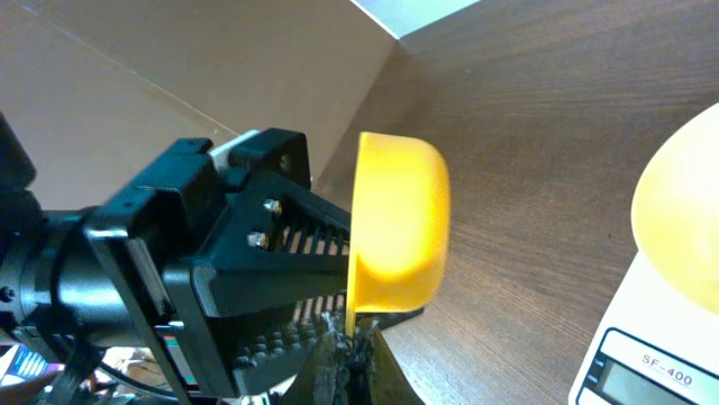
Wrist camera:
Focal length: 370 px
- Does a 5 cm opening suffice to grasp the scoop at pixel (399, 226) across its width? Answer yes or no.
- Yes
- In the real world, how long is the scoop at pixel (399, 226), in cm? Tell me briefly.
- About 5.0 cm.
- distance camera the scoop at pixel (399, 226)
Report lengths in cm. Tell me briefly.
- 9.6 cm.
